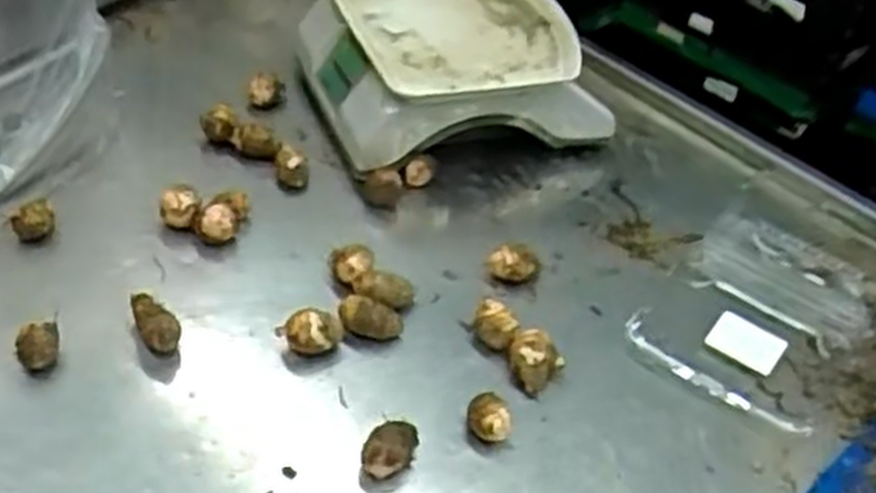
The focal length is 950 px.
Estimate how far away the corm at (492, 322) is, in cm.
83.5
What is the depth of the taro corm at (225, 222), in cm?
89.6
